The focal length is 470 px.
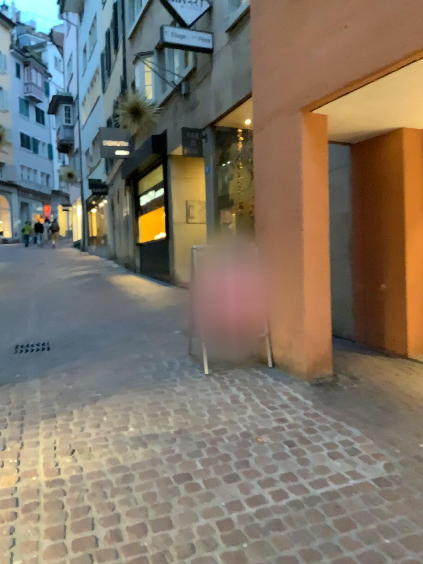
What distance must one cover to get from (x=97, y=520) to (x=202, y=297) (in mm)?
2422

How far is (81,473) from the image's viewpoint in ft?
8.22

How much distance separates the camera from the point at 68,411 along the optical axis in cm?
333

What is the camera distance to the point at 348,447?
8.94ft

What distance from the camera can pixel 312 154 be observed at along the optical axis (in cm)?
389

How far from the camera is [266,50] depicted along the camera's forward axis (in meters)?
4.22

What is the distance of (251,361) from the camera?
442 cm

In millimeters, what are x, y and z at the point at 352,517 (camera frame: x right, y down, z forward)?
(629, 1073, 2092)

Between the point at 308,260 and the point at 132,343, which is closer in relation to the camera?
the point at 308,260

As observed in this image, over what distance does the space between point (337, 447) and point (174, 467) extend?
947 mm

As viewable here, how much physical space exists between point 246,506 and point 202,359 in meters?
2.05

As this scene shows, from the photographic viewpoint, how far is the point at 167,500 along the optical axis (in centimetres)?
225

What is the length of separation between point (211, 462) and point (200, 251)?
2.20 meters

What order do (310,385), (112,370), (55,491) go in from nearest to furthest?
1. (55,491)
2. (310,385)
3. (112,370)

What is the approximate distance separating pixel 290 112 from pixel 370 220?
4.91 ft

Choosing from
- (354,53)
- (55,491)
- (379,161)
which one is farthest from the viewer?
(379,161)

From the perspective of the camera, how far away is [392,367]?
4.12 m

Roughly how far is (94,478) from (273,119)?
314 centimetres

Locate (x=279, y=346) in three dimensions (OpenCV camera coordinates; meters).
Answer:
(0.61, 0.61, 4.13)

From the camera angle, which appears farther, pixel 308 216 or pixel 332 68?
pixel 308 216

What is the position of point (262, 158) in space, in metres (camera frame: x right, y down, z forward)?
(0.47, -1.07, 4.29)

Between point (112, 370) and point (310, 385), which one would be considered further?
point (112, 370)

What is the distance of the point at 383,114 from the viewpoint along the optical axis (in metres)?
3.90
